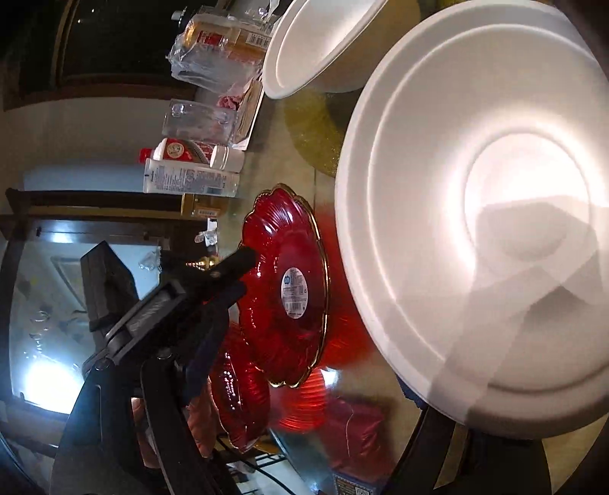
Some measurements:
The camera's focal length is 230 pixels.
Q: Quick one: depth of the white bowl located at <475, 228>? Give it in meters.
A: 0.077 meters or so.
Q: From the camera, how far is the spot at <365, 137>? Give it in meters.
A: 0.077 meters, roughly.
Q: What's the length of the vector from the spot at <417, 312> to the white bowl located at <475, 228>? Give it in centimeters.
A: I get 4.5 centimeters.
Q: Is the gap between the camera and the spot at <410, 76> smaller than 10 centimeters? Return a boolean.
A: True
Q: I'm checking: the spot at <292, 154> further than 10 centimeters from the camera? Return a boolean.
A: True
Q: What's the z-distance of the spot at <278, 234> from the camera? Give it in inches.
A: It's 7.8 inches away.
